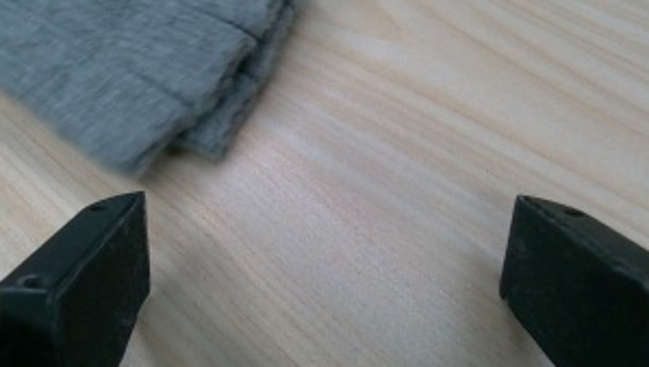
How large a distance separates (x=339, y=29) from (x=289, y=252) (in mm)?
72

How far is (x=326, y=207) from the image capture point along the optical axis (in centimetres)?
11.4

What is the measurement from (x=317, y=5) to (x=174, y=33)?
4.9 centimetres

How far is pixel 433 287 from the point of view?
0.349 ft

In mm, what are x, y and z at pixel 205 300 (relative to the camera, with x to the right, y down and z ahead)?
(-26, 26, 102)

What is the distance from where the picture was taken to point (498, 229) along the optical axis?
0.114 m

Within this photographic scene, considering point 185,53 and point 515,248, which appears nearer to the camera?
point 515,248

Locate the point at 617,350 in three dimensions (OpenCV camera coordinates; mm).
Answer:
(39, 23, 68)

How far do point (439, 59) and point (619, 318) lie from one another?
8.9 cm

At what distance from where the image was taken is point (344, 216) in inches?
4.46

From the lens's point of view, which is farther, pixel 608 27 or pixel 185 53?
pixel 608 27

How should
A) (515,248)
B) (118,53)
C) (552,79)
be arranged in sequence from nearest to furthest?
1. (515,248)
2. (118,53)
3. (552,79)

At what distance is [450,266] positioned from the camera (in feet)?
0.358

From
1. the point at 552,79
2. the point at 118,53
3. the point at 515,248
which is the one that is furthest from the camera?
the point at 552,79

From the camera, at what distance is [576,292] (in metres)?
0.074

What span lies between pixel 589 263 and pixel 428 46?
8.6cm

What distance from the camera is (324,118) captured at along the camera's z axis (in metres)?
0.126

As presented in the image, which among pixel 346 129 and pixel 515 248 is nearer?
pixel 515 248

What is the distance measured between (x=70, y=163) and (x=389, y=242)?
8.2 cm

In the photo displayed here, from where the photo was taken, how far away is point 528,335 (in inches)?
4.05

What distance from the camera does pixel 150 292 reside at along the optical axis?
10.2 centimetres

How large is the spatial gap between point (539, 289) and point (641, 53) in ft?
0.323

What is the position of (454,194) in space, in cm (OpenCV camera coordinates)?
(3.1, 0.3, 11.8)
